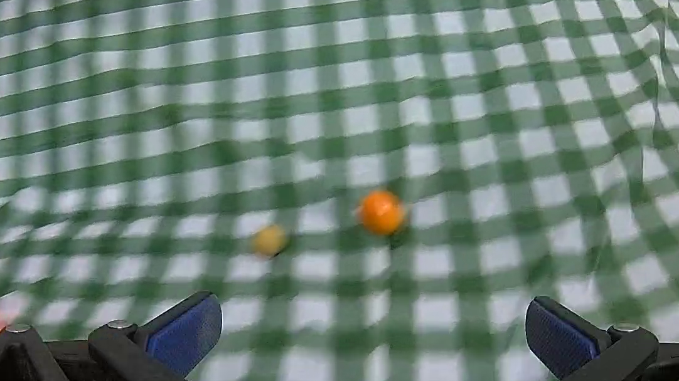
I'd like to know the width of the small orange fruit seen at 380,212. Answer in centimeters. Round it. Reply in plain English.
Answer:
The width across the small orange fruit seen at 380,212 works out to 4 centimeters.
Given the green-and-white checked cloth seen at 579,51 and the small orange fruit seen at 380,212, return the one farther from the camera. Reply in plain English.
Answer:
Seen from the camera, of the green-and-white checked cloth seen at 579,51 and the small orange fruit seen at 380,212 the further one is the green-and-white checked cloth.
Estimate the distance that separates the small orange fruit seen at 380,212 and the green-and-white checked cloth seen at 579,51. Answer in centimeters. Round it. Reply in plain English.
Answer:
A straight line from the small orange fruit seen at 380,212 to the green-and-white checked cloth seen at 579,51 would be 31 centimeters long.
